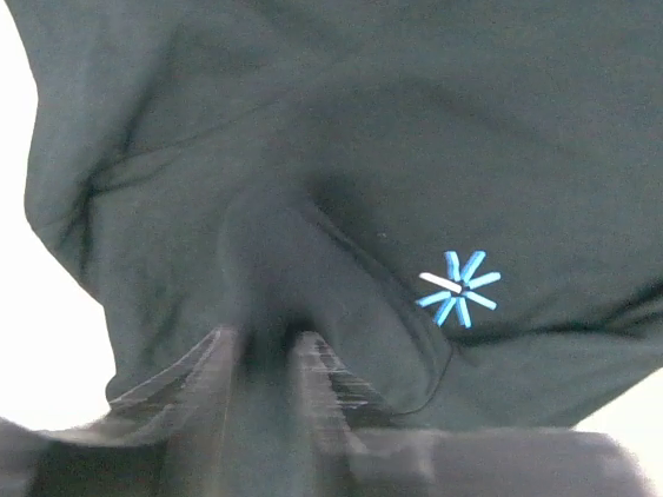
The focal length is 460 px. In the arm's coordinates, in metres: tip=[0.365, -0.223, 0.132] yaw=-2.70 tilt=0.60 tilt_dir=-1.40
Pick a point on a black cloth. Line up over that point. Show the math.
Black cloth: pixel (258, 165)
Going straight down, the gripper lands at: (238, 256)
Error right in the picture ≈ 0.010 m
Error up in the picture ≈ 0.049 m
Picture right, in the arm's axes = (cos(yaw), sin(yaw)) = (cos(-2.70), sin(-2.70)) = (-0.904, -0.427)
Picture up, in the arm's axes = (-sin(yaw), cos(yaw)) = (0.427, -0.904)
Move = error right · picture right + error up · picture up = 0.010 · (-0.904, -0.427) + 0.049 · (0.427, -0.904) = (0.012, -0.049) m
Goal = tip + move = (0.365, -0.223) + (0.012, -0.049) = (0.377, -0.272) m
Distance to move = √(0.012² + (-0.049)²) = 0.050 m
Lined up already (within 0.02 m)? 0.050 ≥ 0.02, so no
